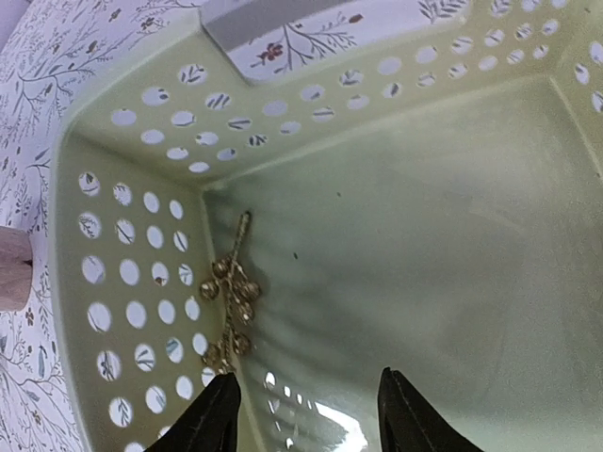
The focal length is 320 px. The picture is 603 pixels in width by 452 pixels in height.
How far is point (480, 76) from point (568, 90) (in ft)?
0.158

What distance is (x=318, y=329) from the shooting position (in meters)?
0.129

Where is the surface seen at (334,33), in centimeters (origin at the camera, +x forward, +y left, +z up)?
(8.4, -0.9, 5.7)

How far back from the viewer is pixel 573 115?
10.6cm

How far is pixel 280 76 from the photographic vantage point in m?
0.097

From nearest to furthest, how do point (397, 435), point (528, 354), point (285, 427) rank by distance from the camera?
point (397, 435) → point (528, 354) → point (285, 427)

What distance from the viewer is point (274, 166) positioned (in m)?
0.146

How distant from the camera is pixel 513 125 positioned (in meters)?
0.117

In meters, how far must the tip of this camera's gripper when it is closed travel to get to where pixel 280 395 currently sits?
0.043

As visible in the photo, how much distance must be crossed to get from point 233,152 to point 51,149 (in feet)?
0.712

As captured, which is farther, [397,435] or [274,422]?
[274,422]

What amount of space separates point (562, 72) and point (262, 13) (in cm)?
13.6

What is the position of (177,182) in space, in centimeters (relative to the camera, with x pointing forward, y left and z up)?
(14.2, 5.9, 2.0)

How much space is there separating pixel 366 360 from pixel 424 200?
0.069m

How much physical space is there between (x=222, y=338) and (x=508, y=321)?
0.123 meters

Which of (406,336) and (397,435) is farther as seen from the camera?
(406,336)

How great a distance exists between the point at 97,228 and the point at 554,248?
176 mm

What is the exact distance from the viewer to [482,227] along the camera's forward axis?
116 mm

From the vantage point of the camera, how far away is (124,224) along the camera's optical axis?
4.31 inches

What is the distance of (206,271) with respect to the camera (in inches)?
5.67

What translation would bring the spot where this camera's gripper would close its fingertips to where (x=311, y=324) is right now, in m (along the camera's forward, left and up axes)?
(0.037, -0.002, 0.011)

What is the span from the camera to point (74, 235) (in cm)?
8.8

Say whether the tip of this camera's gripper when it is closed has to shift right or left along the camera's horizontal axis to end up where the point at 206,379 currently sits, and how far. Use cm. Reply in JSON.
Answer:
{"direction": "left", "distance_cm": 4.2}

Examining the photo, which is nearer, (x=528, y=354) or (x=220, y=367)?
(x=528, y=354)

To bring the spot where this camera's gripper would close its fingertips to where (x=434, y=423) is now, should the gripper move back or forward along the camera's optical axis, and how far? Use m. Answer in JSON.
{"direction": "back", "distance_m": 0.033}

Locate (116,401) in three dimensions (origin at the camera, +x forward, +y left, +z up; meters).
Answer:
(0.081, 0.060, -0.057)

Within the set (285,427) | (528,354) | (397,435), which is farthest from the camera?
(285,427)
